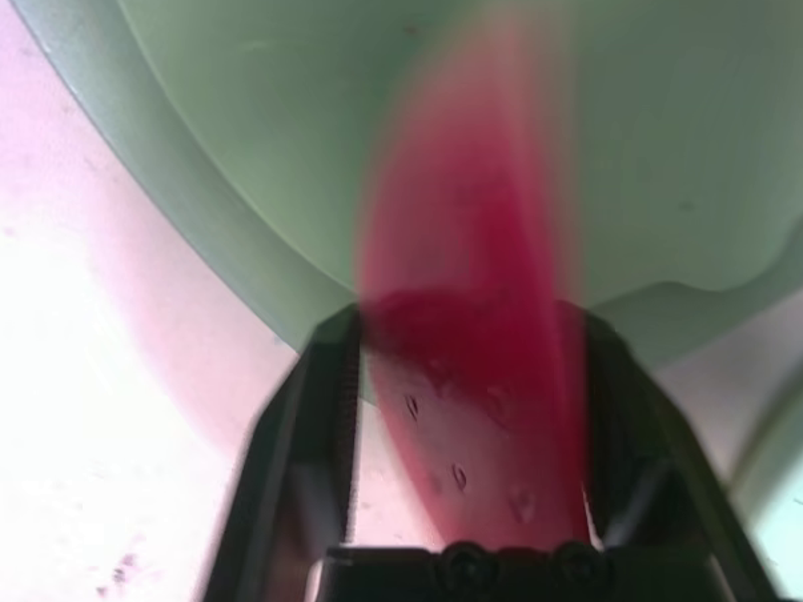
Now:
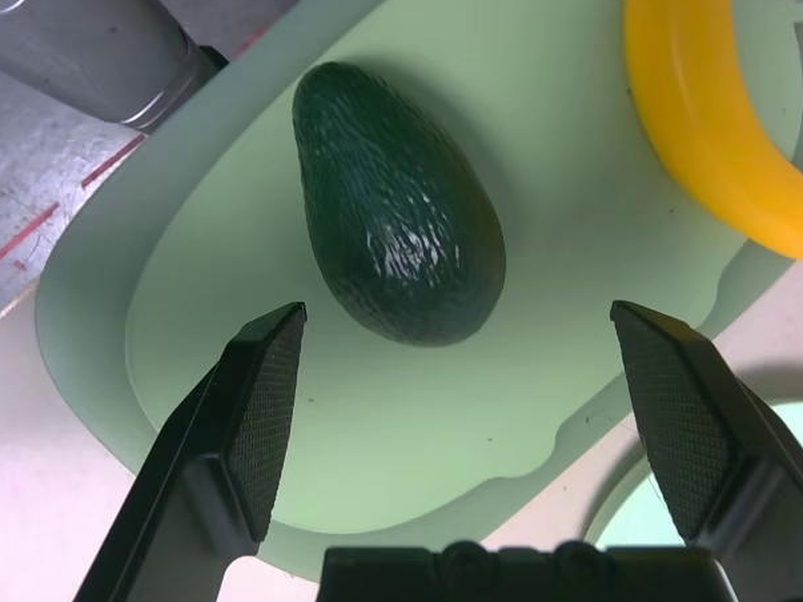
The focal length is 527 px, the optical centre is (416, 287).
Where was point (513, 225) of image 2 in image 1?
out of view
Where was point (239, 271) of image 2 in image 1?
out of view
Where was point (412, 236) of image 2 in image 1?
out of view
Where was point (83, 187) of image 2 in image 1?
hidden
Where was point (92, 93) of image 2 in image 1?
out of view
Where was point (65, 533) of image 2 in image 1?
[15, 229]
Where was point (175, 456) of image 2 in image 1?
on the gripper
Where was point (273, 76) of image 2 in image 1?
out of view
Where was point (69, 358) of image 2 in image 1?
out of view
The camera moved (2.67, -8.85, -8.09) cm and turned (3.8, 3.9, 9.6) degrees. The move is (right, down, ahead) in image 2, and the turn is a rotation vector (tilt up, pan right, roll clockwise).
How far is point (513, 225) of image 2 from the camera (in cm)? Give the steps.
In image 1: out of view, so can't triangulate
Estimated depth ≈ 21.0 cm
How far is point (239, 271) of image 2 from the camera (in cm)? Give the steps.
In image 1: out of view, so can't triangulate
Estimated depth ≈ 19.4 cm
